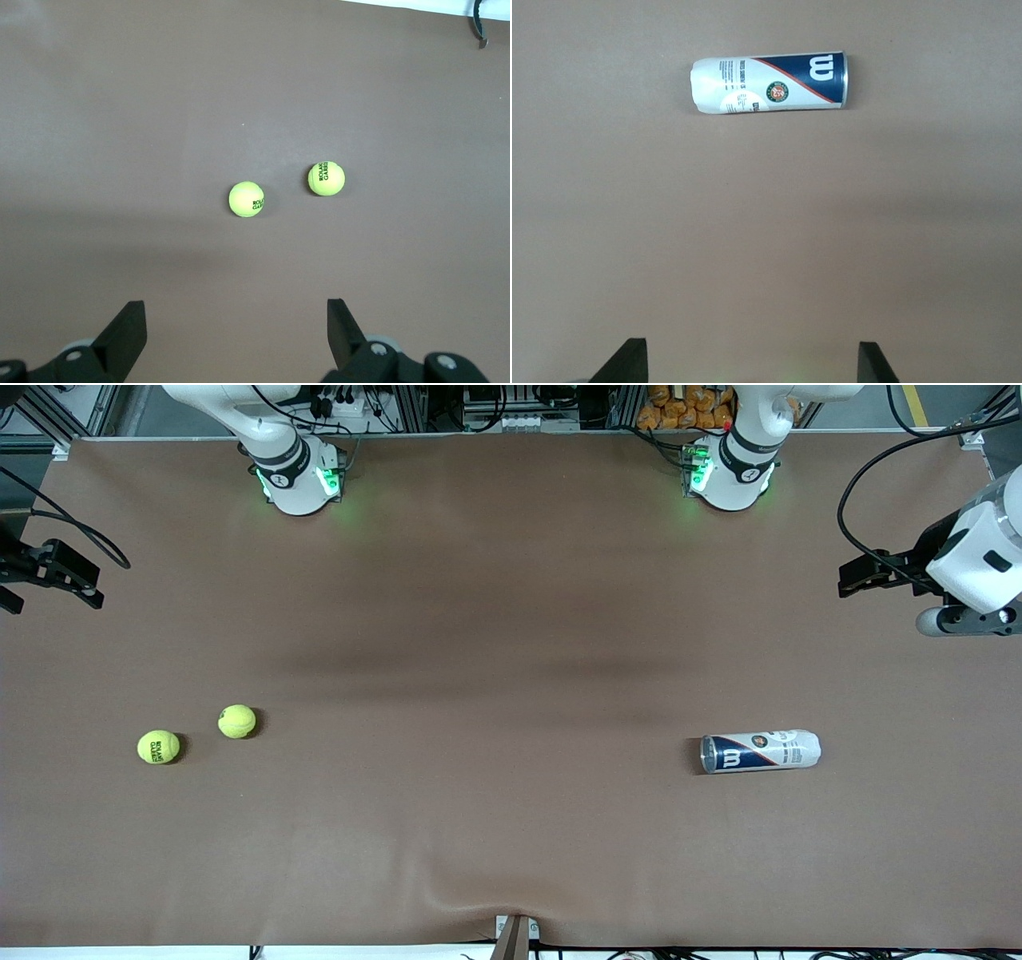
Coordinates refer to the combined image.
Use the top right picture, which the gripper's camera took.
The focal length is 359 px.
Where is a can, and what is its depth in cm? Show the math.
Position in the image: (769, 83)
Endpoints: (691, 87), (847, 79)
Size in pixels = √((847 − 691)² + (87 − 79)²) = 156 px
Actual size ≈ 21.1 cm
Depth = focal length × actual size / size in pixels = 359 × 21.1 / 156 = 48.6 cm
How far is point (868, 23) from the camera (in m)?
0.510
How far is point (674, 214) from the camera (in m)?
0.619
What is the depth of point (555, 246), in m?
0.648
